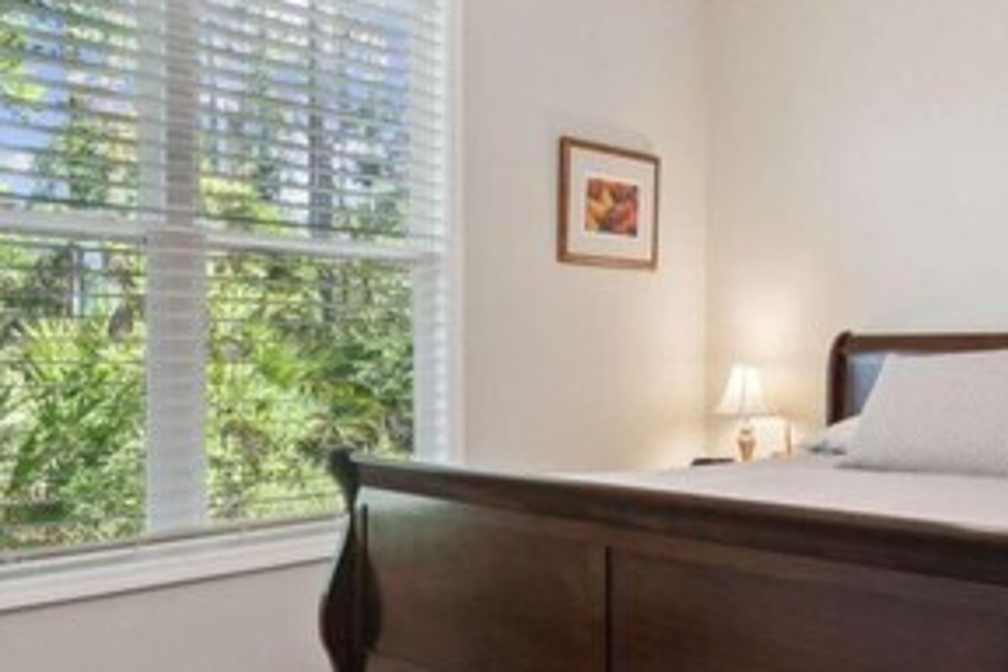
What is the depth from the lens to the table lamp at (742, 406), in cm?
407.0
